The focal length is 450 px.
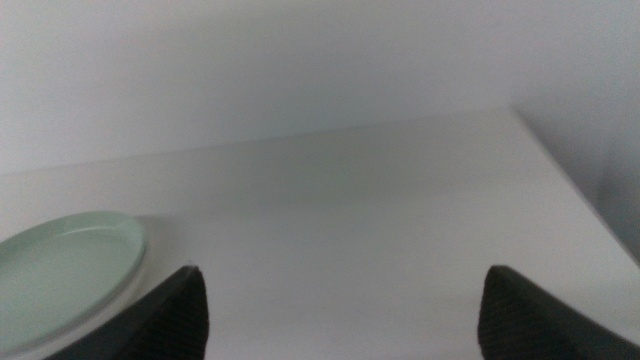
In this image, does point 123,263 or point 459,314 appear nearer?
point 459,314

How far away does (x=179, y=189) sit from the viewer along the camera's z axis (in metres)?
0.564

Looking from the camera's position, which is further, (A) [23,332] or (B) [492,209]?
(B) [492,209]

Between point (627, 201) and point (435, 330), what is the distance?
450 mm

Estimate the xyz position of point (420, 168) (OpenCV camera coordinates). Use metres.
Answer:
(0.123, -0.016, 0.518)

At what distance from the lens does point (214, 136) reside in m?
0.659

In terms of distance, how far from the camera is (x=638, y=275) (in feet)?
1.089

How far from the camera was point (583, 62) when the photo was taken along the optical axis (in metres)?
0.590

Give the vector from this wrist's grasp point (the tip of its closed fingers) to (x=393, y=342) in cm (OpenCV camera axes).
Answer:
(4.8, 7.8, 19.3)

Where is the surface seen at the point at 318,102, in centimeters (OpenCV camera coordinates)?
(0.7, -11.1, 62.9)

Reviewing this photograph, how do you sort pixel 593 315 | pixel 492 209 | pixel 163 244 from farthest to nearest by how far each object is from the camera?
pixel 163 244 > pixel 492 209 > pixel 593 315

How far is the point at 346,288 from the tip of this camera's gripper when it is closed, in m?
0.253

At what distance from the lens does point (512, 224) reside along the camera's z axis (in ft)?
1.330

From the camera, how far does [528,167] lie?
486 millimetres

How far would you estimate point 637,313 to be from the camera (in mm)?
302

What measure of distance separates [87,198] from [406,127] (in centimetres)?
43.1

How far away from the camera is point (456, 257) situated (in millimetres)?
378

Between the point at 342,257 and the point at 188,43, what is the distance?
36.5cm

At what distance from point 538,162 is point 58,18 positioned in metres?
0.604

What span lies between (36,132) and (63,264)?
1.002 ft

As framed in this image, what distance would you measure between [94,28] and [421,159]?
44.6 cm

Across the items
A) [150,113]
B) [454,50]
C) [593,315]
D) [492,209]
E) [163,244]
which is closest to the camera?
[593,315]

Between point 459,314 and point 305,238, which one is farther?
point 305,238

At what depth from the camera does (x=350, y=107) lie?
2.073 ft

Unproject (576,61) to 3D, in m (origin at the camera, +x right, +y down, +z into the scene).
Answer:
(0.342, -0.157, 0.590)

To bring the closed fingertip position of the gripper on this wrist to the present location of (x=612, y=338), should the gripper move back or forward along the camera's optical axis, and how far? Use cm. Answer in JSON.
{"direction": "back", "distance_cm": 3.7}

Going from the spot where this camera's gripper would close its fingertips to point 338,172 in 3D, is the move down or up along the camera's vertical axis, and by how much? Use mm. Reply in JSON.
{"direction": "up", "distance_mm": 44}
